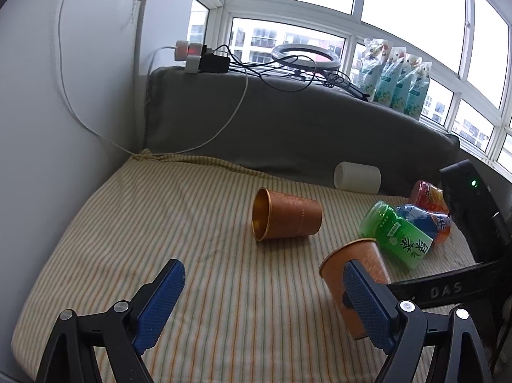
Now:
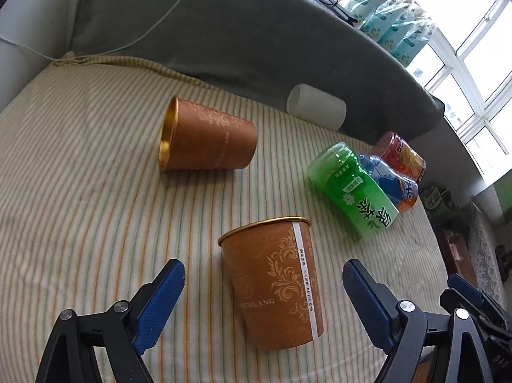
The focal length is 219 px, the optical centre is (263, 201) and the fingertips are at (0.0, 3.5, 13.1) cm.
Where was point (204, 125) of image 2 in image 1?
[288, 206]
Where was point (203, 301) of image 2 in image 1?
[301, 322]
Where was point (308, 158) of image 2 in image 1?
[358, 219]
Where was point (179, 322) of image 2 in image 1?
[286, 337]
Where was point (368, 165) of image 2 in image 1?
[404, 213]
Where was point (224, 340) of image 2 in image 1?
[319, 347]
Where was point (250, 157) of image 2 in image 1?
[319, 225]
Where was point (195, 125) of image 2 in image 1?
[282, 206]
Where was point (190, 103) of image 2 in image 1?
[275, 192]
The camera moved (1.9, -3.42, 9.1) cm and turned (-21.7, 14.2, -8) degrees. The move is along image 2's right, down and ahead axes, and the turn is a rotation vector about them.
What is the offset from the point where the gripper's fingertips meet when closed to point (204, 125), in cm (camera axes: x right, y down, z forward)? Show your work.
In image 1: (288, 206)
Lens distortion: too large to triangulate
Estimated depth: about 17.0 cm
Right of the camera: about -5.0 cm
Down from the camera: about -6.4 cm
From the fingertips = (right, down, depth) - fingertips = (-5.0, -6.4, 17.0) - (0.0, 3.5, 13.1) = (-5.0, -9.9, 3.9) cm
Between the fingers? no
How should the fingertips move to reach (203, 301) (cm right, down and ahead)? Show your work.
In image 1: (301, 322)
Lens distortion: too large to triangulate
Estimated depth: about 15.5 cm
Right of the camera: about -4.8 cm
Down from the camera: about 7.9 cm
From the fingertips = (right, down, depth) - fingertips = (-4.8, 7.9, 15.5) - (0.0, 3.5, 13.1) = (-4.8, 4.4, 2.4) cm
Between the fingers? no
